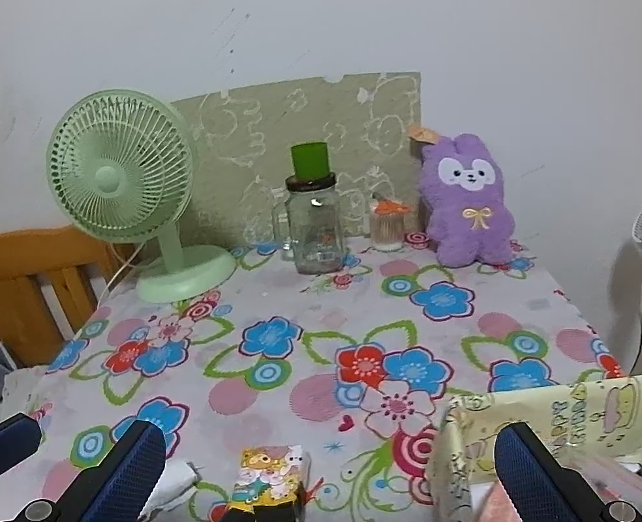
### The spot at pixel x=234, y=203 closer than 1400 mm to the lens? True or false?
True

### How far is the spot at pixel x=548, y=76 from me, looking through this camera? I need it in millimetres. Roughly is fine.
570 mm

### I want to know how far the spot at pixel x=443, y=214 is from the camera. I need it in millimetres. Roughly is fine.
568 mm

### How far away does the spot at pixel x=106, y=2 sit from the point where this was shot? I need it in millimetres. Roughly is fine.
537 mm

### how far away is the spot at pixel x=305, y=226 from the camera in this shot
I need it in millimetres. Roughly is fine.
563 mm

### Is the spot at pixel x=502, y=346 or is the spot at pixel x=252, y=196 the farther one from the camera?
The spot at pixel x=252, y=196

